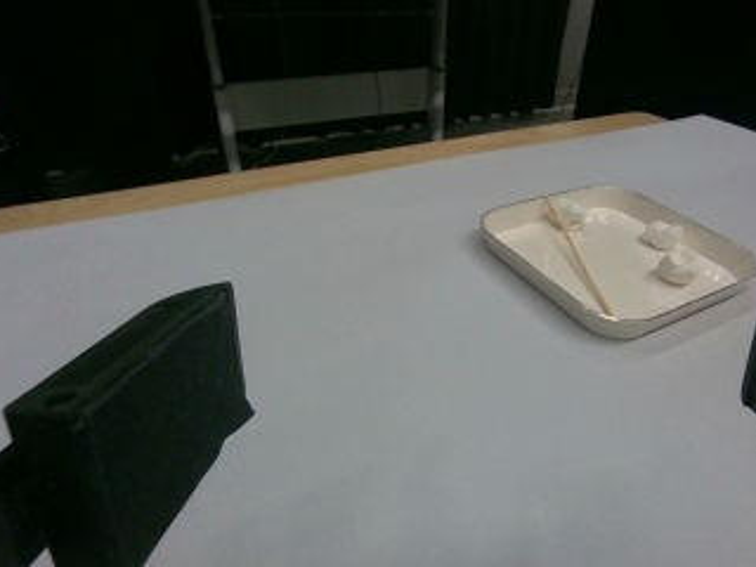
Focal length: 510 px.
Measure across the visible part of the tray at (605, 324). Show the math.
Physical span ≈ 15.9 cm
Edges: (502, 206), (707, 308)
Span in the image = √((707 - 502)² + (308 - 206)²) = 229 px
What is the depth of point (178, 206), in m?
0.41
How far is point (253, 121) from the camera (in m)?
1.68
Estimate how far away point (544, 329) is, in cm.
30.1
